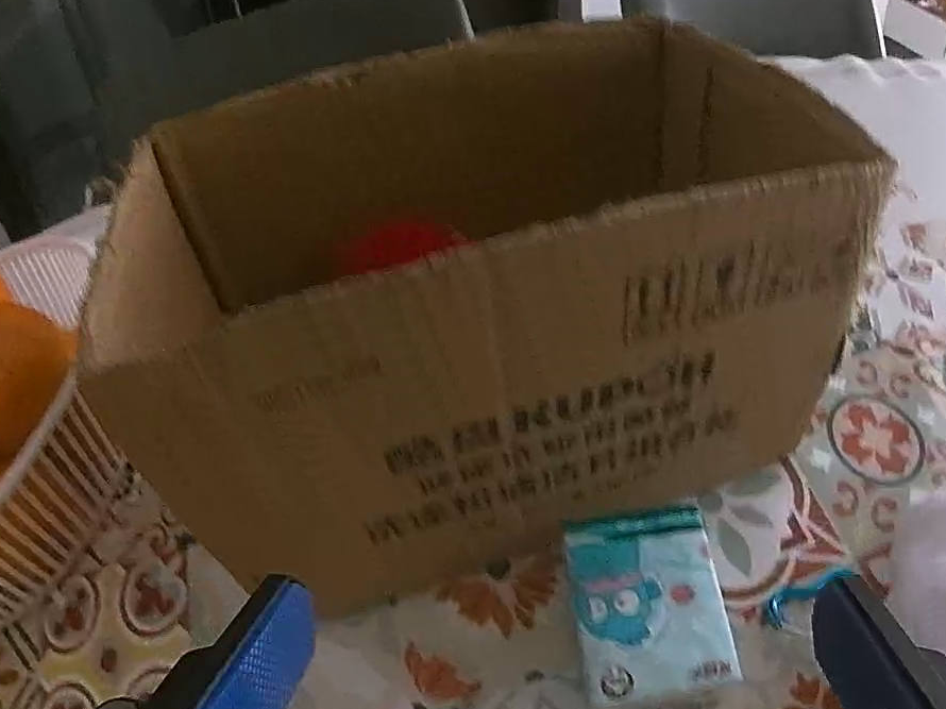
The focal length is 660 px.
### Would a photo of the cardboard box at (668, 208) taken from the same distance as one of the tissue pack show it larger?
Yes.

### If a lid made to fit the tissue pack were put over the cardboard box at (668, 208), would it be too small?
Yes.

